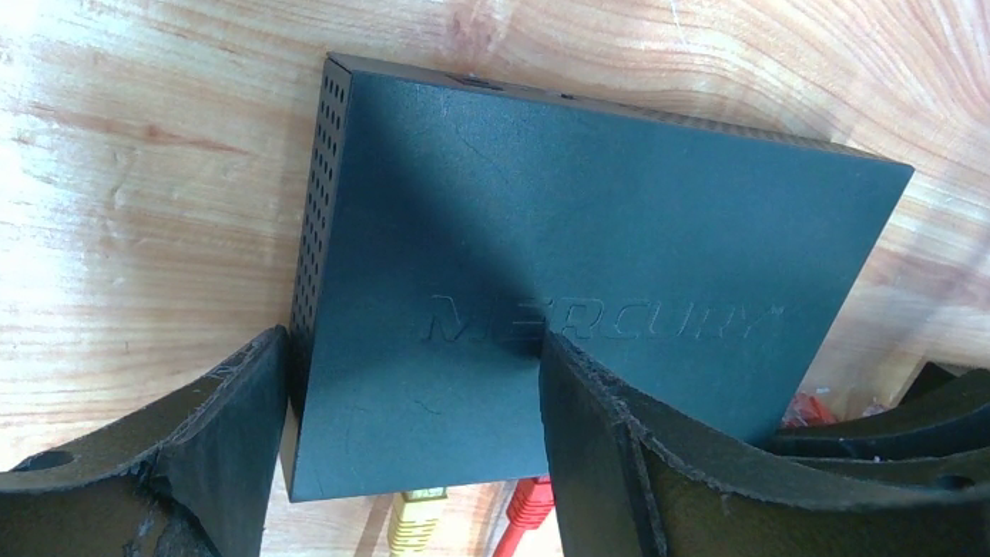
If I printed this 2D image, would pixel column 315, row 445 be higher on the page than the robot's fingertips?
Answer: No.
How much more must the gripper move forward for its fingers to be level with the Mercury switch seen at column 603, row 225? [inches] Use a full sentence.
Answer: The approach-axis offset between the TCP and the Mercury switch seen at column 603, row 225 is 0.5 inches.
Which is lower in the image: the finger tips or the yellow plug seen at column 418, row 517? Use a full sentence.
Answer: The yellow plug seen at column 418, row 517 is lower in the image.
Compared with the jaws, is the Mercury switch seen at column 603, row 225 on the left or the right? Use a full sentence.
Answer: With the gripper as reference, the Mercury switch seen at column 603, row 225 sits to the right.
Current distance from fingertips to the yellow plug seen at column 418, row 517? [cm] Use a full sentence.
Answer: The distance from the fingertips to the yellow plug seen at column 418, row 517 is 5.5 centimetres.
